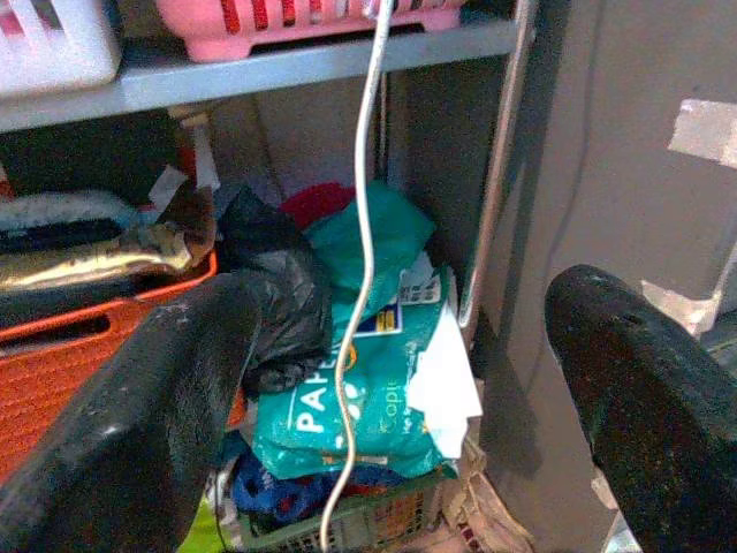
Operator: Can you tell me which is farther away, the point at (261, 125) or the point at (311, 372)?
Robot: The point at (261, 125)
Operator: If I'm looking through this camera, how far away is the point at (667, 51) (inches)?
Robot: 12.9 inches
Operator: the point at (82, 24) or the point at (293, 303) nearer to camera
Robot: The point at (82, 24)
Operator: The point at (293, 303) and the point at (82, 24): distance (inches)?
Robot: 10.7 inches
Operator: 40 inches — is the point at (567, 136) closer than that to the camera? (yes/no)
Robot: Yes
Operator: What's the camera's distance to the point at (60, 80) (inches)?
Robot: 9.8 inches
